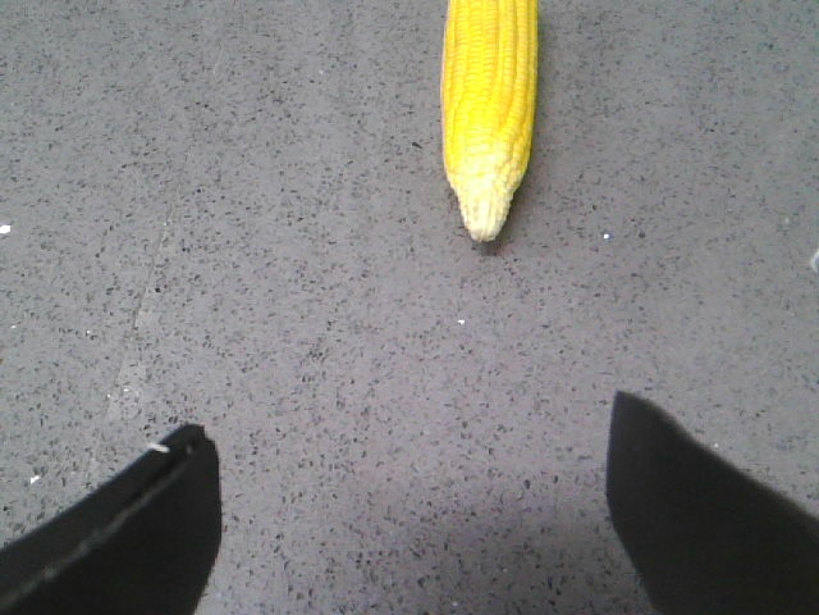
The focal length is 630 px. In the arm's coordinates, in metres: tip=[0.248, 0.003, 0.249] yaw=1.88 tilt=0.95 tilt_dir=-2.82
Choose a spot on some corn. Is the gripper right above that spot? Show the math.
Corn: at (490, 41)
Spot straight below the gripper: (431, 589)
Error right in the picture ≈ 0.039 m
Error up in the picture ≈ 0.249 m
Picture right, in the arm's axes = (cos(yaw), sin(yaw)) = (cos(1.88), sin(1.88)) = (-0.304, 0.953)
Picture up, in the arm's axes = (-sin(yaw), cos(yaw)) = (-0.953, -0.304)
Move = error right * picture right + error up * picture up = 0.039 * (-0.304, 0.953) + 0.249 * (-0.953, -0.304) = (-0.249, -0.039) m
Goal = tip + move = (0.248, 0.003) + (-0.249, -0.039) = (-0.001, -0.036) m
Distance to move = sqrt((-0.249)^2 + (-0.039)^2) = 0.252 m
Lined up (within 0.02 m)? 0.252 >= 0.02, so no
